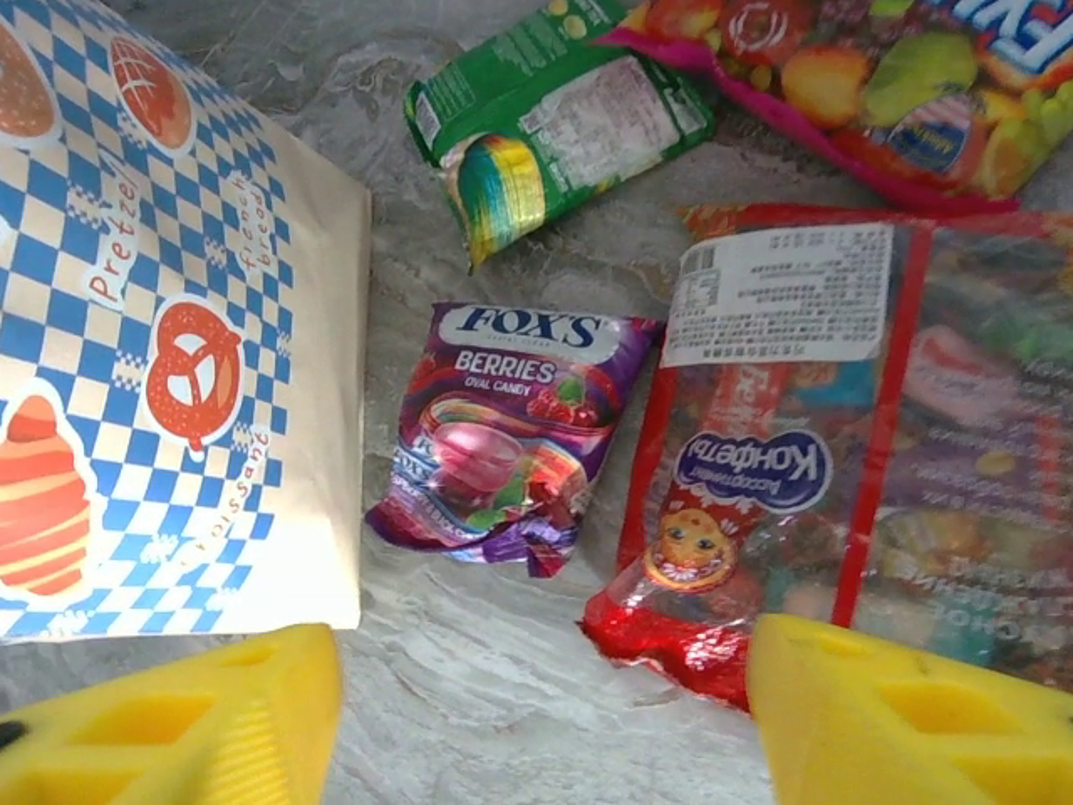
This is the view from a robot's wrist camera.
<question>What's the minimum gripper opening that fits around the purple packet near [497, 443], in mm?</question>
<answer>I'd put it at 106 millimetres.</answer>
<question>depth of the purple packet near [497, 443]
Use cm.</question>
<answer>I'd say 31.3 centimetres.</answer>
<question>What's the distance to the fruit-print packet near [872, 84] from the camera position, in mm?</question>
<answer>Depth: 278 millimetres.</answer>
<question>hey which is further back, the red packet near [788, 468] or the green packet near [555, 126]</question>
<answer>The green packet, by depth.</answer>
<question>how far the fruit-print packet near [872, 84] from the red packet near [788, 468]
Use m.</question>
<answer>Close to 0.171 metres.</answer>
